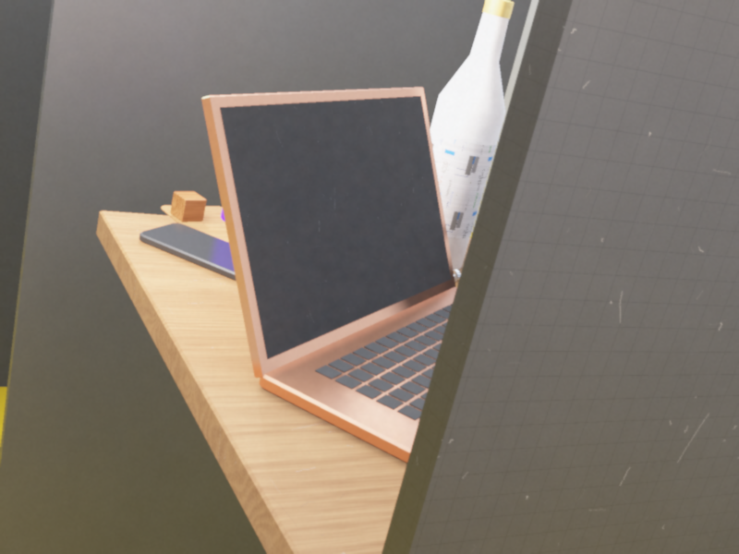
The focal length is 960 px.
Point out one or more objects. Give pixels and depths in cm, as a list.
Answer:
- cube (187,206): 104.0 cm
- laptop (337,250): 83.0 cm
- bottle (470,127): 104.0 cm
- phone (192,246): 95.7 cm

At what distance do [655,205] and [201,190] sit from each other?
1.11m

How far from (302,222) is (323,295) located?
64 mm

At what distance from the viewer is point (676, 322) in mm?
444

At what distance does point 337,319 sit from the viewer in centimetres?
82.0

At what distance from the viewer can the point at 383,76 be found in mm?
1499

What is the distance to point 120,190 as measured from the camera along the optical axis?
1.39 meters

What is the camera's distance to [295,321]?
768 mm

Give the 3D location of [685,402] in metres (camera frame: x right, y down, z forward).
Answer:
(0.155, 0.061, 0.471)

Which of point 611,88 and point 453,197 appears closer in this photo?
point 611,88

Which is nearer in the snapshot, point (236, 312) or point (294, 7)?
point (236, 312)

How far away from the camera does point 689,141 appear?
40.1 cm

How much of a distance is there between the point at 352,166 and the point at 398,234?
0.311 ft

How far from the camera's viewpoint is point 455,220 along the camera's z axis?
1077mm

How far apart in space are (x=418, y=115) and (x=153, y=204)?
57.8 centimetres

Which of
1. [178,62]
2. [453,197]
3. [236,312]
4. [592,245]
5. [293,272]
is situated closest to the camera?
[592,245]

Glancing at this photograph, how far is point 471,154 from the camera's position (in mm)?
1051

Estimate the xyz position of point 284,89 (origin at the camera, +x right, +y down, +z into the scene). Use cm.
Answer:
(-12.8, -28.1, 143.6)
